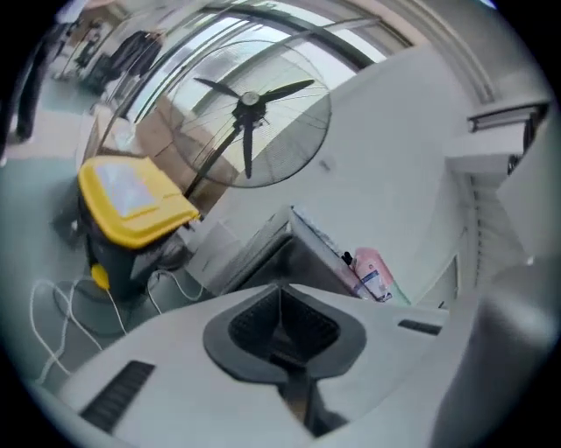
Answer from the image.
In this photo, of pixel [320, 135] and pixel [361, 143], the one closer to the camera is pixel [320, 135].
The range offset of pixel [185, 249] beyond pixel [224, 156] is 26.7 centimetres.
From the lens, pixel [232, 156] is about 63.5 centimetres away.
